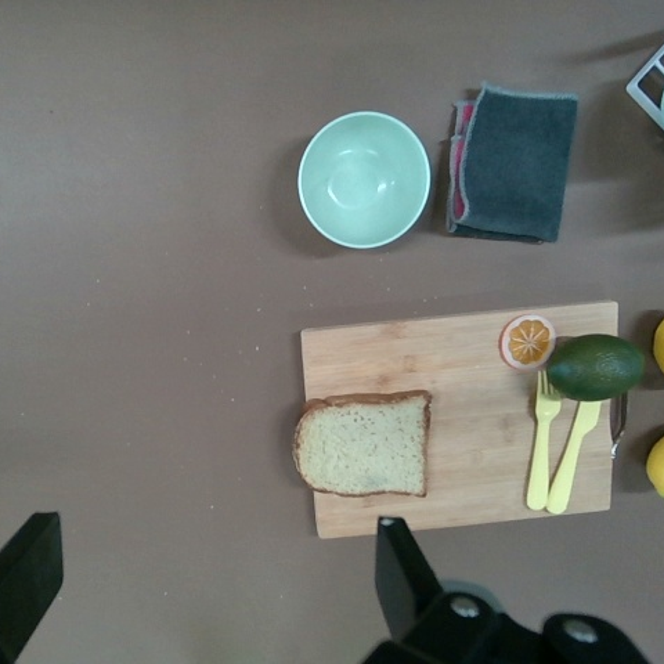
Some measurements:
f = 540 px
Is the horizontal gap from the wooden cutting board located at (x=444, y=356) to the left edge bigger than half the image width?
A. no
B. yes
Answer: B
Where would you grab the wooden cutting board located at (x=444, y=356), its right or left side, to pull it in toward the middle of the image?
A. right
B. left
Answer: B
